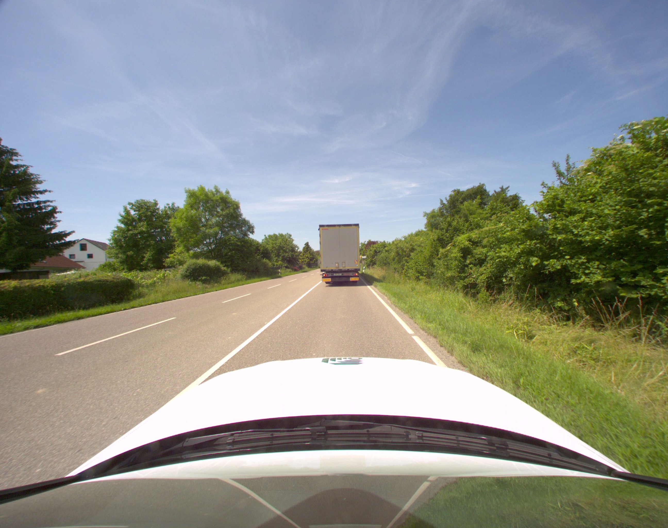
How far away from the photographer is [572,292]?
645 cm

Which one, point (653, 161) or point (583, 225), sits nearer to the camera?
point (653, 161)

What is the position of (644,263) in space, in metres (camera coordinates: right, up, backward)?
(6.01, -0.01, -4.91)

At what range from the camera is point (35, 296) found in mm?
9825

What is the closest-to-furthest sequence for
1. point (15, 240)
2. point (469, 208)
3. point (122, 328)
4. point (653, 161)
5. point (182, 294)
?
1. point (653, 161)
2. point (122, 328)
3. point (182, 294)
4. point (15, 240)
5. point (469, 208)

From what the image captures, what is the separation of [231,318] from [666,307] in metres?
9.64

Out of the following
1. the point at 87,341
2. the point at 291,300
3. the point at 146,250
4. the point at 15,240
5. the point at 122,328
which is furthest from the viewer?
the point at 146,250

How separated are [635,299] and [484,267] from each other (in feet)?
12.9

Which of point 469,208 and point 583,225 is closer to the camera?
point 583,225

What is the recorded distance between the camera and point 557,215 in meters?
5.63

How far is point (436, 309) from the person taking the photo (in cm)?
727

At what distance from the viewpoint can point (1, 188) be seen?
76.4 ft

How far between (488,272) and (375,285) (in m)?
6.69

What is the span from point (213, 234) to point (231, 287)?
9.30m

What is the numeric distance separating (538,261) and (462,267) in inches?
152

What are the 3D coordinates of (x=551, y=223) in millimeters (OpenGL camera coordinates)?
(5428, 976, -6366)

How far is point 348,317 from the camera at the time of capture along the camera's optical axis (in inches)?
272

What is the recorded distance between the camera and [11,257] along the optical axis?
21.6 meters

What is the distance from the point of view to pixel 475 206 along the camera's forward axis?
3687 centimetres

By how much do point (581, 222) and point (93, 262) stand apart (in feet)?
308

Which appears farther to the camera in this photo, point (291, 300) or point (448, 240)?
point (448, 240)

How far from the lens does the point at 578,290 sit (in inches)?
263

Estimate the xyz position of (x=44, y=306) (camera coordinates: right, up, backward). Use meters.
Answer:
(-12.07, -1.78, -10.27)
